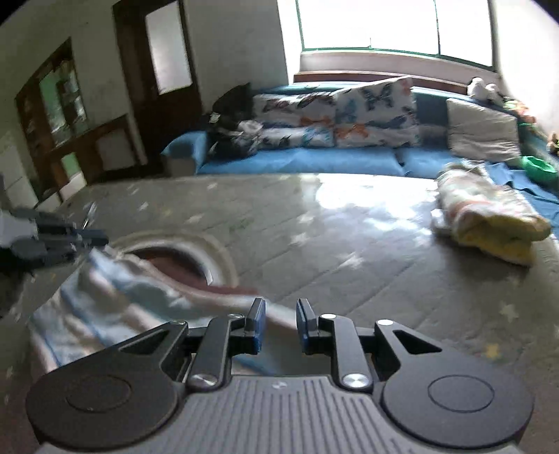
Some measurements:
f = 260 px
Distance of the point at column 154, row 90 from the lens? 2.22m
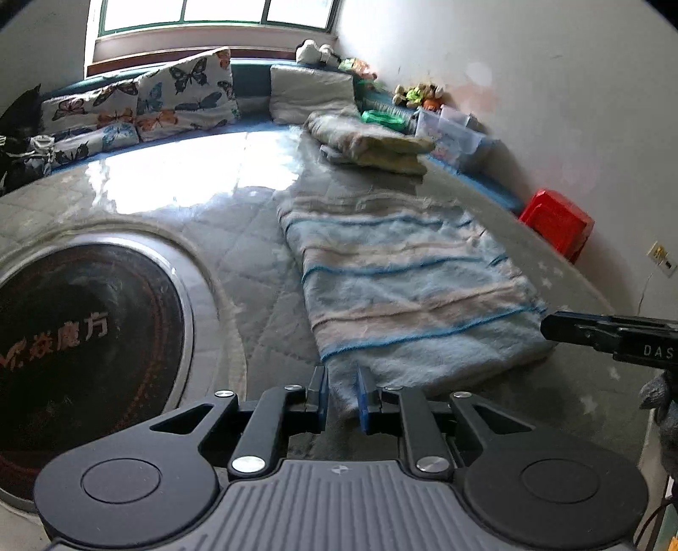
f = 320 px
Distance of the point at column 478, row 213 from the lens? 0.43m
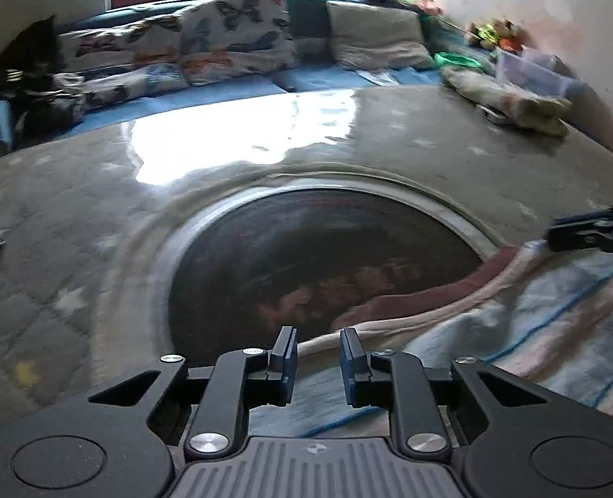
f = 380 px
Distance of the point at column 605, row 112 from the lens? 1.34m
